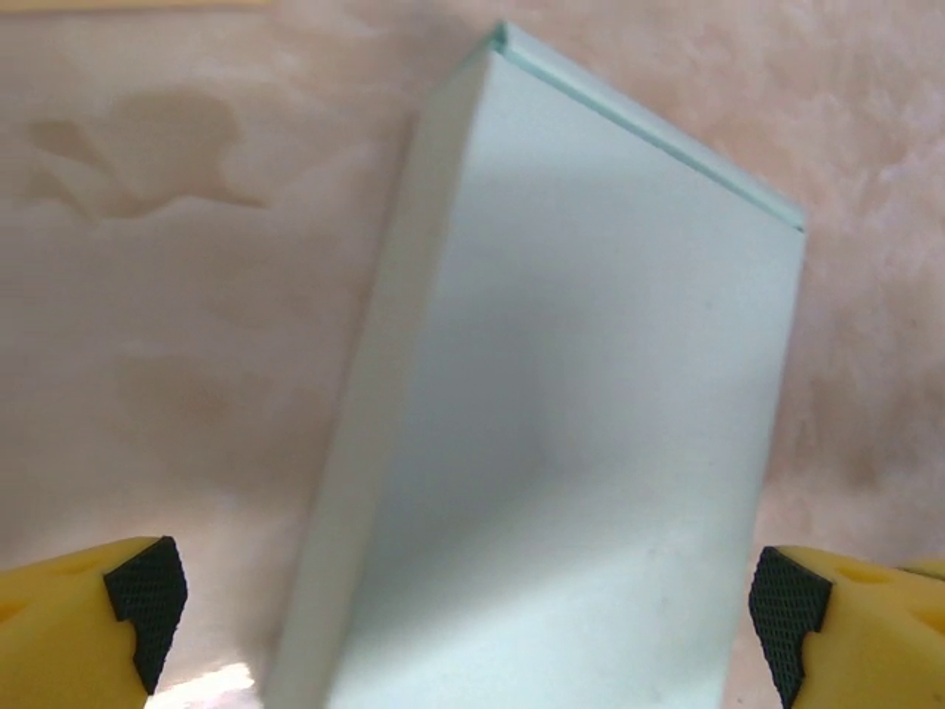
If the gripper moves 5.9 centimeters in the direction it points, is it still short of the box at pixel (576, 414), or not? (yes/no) No
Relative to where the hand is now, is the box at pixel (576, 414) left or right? Right
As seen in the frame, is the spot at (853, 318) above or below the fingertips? Above
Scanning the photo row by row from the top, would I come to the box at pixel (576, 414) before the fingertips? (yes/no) Yes
